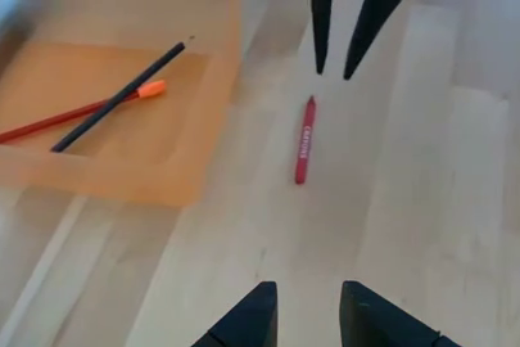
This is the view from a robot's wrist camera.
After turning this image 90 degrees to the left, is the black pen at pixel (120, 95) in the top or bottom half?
Bottom
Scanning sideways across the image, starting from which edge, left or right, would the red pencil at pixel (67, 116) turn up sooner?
Left
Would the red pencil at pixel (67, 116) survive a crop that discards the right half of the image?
Yes
